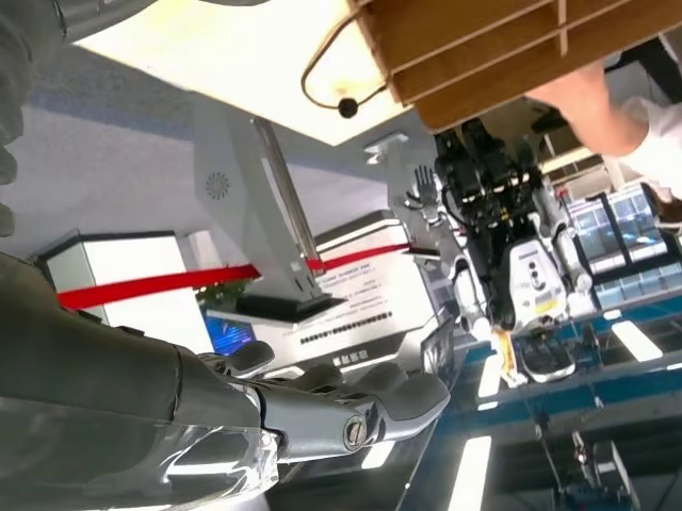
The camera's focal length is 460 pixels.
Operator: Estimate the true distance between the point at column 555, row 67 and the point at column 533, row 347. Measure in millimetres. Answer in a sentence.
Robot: It's about 2073 mm.
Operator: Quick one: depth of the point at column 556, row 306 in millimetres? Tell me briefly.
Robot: 2019 mm.
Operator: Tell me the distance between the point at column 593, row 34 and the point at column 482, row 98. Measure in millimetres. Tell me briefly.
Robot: 72 mm or so.
